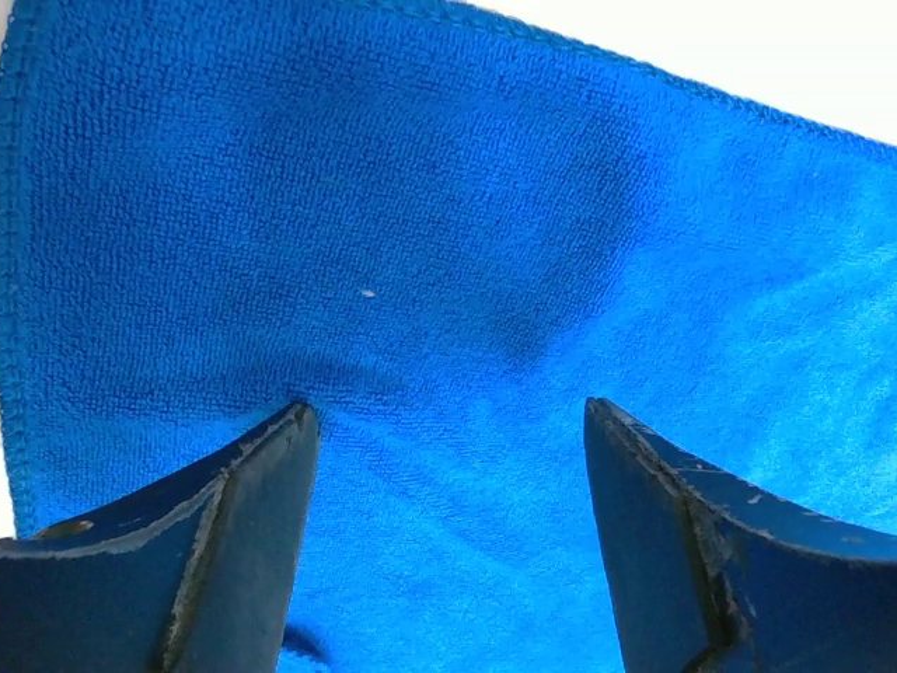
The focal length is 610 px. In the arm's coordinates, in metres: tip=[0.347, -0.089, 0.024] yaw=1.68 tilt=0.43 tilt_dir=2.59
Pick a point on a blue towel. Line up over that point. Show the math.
Blue towel: at (379, 209)
Spot straight below the gripper: (436, 387)
Error right in the picture ≈ -0.013 m
Error up in the picture ≈ 0.051 m
Picture right, in the arm's axes = (cos(yaw), sin(yaw)) = (cos(1.68), sin(1.68)) = (-0.109, 0.994)
Picture up, in the arm's axes = (-sin(yaw), cos(yaw)) = (-0.994, -0.109)
Move = error right * picture right + error up * picture up = -0.013 * (-0.109, 0.994) + 0.051 * (-0.994, -0.109) = (-0.049, -0.018) m
Goal = tip + move = (0.347, -0.089) + (-0.049, -0.018) = (0.298, -0.107) m
Length of the move = sqrt((-0.049)^2 + (-0.018)^2) = 0.052 m
Already lined up (within 0.02 m)? 0.052 >= 0.02, so no
